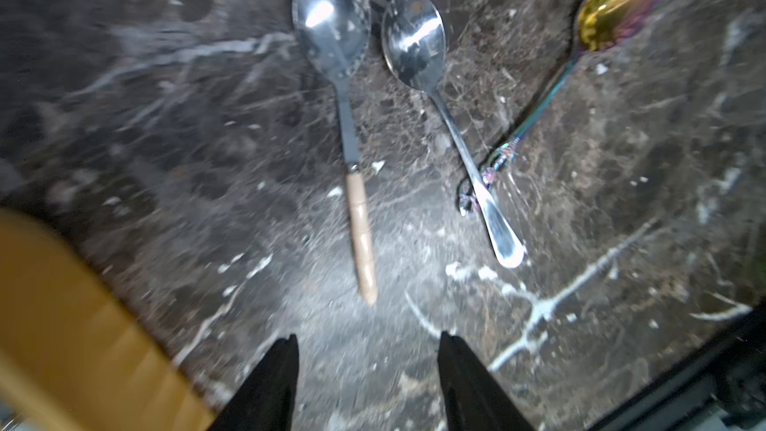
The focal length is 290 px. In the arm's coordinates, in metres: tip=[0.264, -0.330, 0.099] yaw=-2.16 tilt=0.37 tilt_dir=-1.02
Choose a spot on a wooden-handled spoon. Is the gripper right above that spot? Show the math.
Wooden-handled spoon: at (360, 227)
Where the gripper would land: (342, 252)
Gap right in the picture ≈ 0.010 m
Gap up in the picture ≈ 0.015 m
Picture right, in the arm's axes = (cos(yaw), sin(yaw)) = (cos(-2.16), sin(-2.16)) = (-0.556, -0.831)
Picture up, in the arm's axes = (-sin(yaw), cos(yaw)) = (0.831, -0.556)
Move = gap right * picture right + gap up * picture up = 0.010 * (-0.556, -0.831) + 0.015 * (0.831, -0.556) = (0.007, -0.017) m
Goal = tip + move = (0.264, -0.330) + (0.007, -0.017) = (0.271, -0.347) m
Distance to move = sqrt(0.007^2 + (-0.017)^2) = 0.018 m
Lined up (within 0.02 m)? 0.018 < 0.02, so yes
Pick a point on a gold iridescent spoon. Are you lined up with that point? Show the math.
Gold iridescent spoon: at (618, 5)
Where the gripper would land: (342, 252)
Gap right in the picture ≈ 0.155 m
Gap up in the picture ≈ 0.131 m
Picture right, in the arm's axes = (cos(yaw), sin(yaw)) = (cos(-2.16), sin(-2.16)) = (-0.556, -0.831)
Picture up, in the arm's axes = (-sin(yaw), cos(yaw)) = (0.831, -0.556)
Move = gap right * picture right + gap up * picture up = 0.155 * (-0.556, -0.831) + 0.131 * (0.831, -0.556) = (0.023, -0.202) m
Goal = tip + move = (0.264, -0.330) + (0.023, -0.202) = (0.287, -0.532) m
Distance to move = sqrt(0.023^2 + (-0.202)^2) = 0.203 m
Lined up (within 0.02 m)? 0.203 >= 0.02, so no
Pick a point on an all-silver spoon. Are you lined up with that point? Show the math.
All-silver spoon: at (414, 42)
Where the gripper would land: (342, 252)
Gap right in the picture ≈ 0.039 m
Gap up in the picture ≈ 0.110 m
Picture right, in the arm's axes = (cos(yaw), sin(yaw)) = (cos(-2.16), sin(-2.16)) = (-0.556, -0.831)
Picture up, in the arm's axes = (-sin(yaw), cos(yaw)) = (0.831, -0.556)
Move = gap right * picture right + gap up * picture up = 0.039 * (-0.556, -0.831) + 0.110 * (0.831, -0.556) = (0.070, -0.094) m
Goal = tip + move = (0.264, -0.330) + (0.070, -0.094) = (0.334, -0.424) m
Distance to move = sqrt(0.070^2 + (-0.094)^2) = 0.117 m
Lined up (within 0.02 m)? 0.117 >= 0.02, so no
